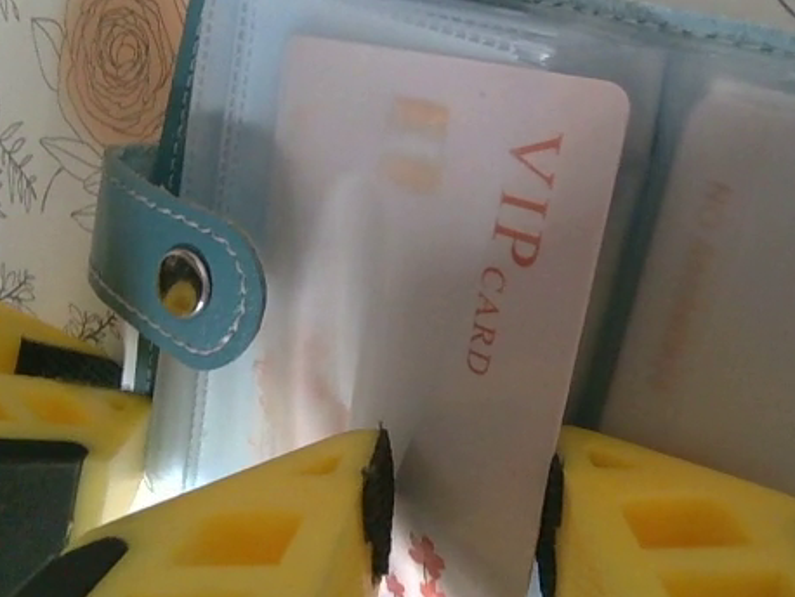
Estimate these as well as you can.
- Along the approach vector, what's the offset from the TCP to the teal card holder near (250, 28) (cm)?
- ~3.8 centimetres
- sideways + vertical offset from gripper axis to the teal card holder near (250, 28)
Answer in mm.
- left by 33 millimetres, up by 51 millimetres
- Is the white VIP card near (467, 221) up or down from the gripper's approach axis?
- up
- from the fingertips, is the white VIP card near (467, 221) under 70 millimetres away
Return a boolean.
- true
